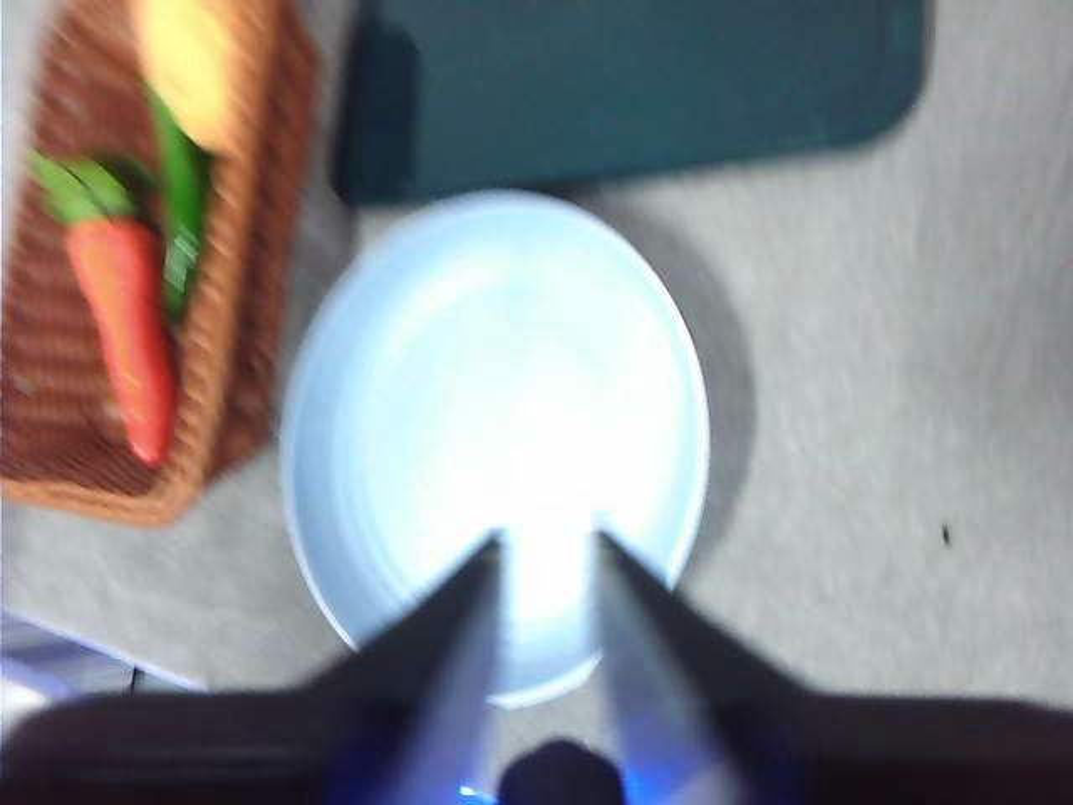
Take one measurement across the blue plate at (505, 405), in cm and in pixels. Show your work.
True size ≈ 13.7 cm
Edges: (445, 204), (511, 532)
Size in pixels = sqrt((511 - 445)^2 + (532 - 204)^2) = 335 px
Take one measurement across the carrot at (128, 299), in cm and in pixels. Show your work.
True size ≈ 15.5 cm
Edges: (80, 161), (171, 423)
Size in pixels = sqrt((171 - 80)^2 + (423 - 161)^2) = 277 px
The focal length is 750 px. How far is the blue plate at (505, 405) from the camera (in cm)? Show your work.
Depth = focal length * true size / size in pixels = 750 * 13.7 / 335 = 30.7 cm
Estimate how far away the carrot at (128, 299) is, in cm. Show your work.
Depth = focal length * true size / size in pixels = 750 * 15.5 / 277 = 42.0 cm
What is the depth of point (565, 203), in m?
0.313
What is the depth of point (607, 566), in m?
0.114
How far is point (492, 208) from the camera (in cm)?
29.9
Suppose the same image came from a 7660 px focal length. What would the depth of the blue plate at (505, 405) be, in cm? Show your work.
Depth = focal length * true size / size in pixels = 7660 * 13.7 / 335 = 313.3 cm
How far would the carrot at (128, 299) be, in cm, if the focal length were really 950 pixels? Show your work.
Depth = focal length * true size / size in pixels = 950 * 15.5 / 277 = 53.2 cm
